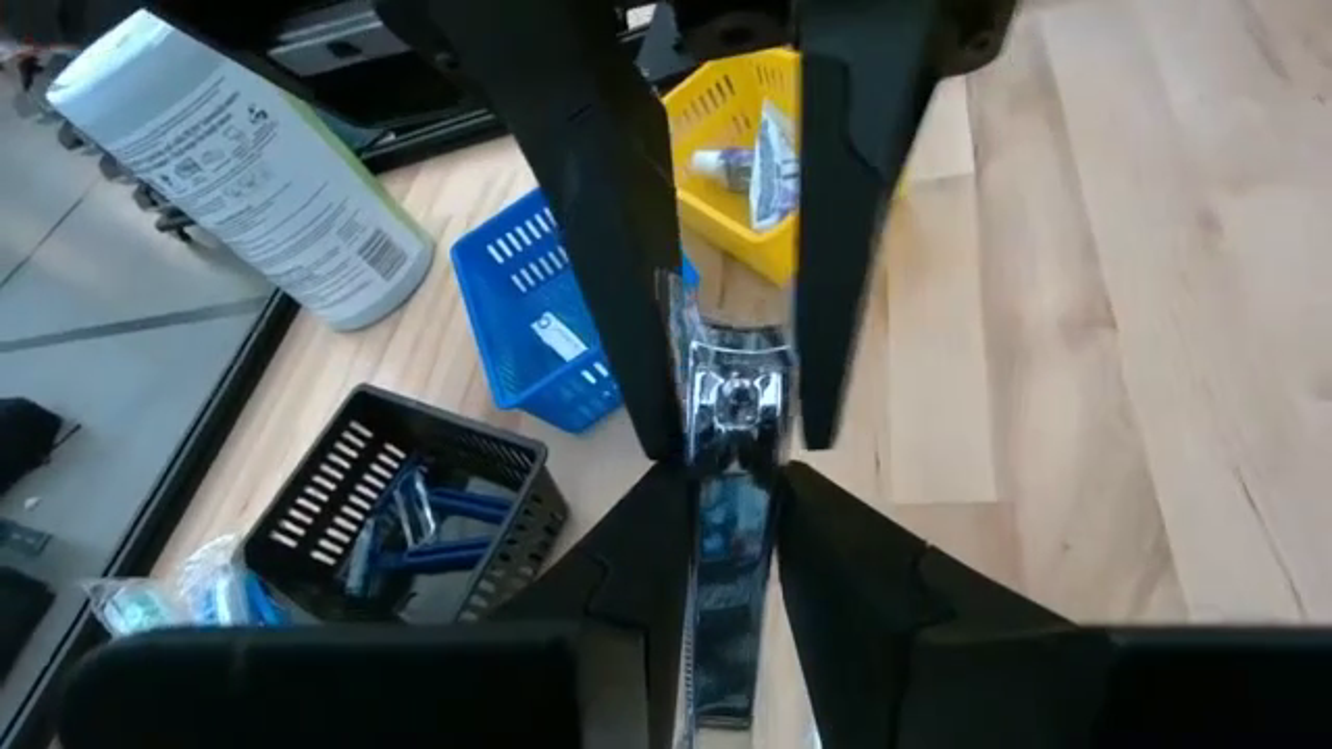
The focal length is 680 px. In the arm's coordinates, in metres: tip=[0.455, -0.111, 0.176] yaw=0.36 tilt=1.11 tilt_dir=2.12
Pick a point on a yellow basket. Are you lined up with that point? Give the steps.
Yellow basket: pixel (714, 102)
Spot straight below the gripper: (733, 498)
Error right in the picture ≈ -0.024 m
Error up in the picture ≈ 0.357 m
Picture right, in the arm's axes = (cos(yaw), sin(yaw)) = (cos(0.36), sin(0.36)) = (0.936, 0.352)
Picture up, in the arm's axes = (-sin(yaw), cos(yaw)) = (-0.352, 0.936)
Move = error right * picture right + error up * picture up = -0.024 * (0.936, 0.352) + 0.357 * (-0.352, 0.936) = (-0.148, 0.326) m
New position = tip + move = (0.455, -0.111) + (-0.148, 0.326) = (0.307, 0.215) m
Length of the move = sqrt((-0.148)^2 + 0.326^2) = 0.358 m
Lined up (within 0.02 m)? 0.358 >= 0.02, so no
